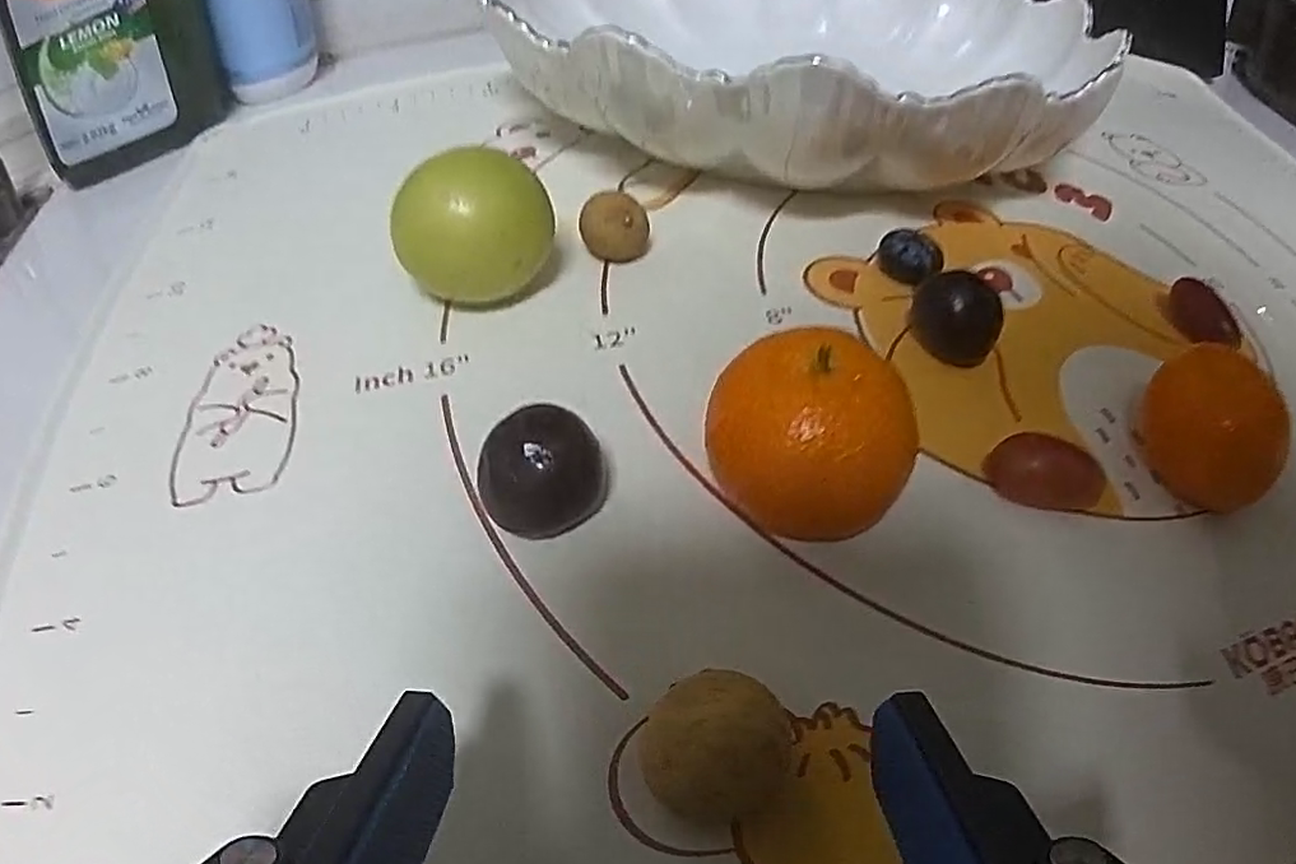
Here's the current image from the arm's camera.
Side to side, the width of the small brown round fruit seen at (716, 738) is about 0.03 m.
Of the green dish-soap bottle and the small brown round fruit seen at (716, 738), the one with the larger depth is the green dish-soap bottle.
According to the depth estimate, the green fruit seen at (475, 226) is 0.20 m from the camera.
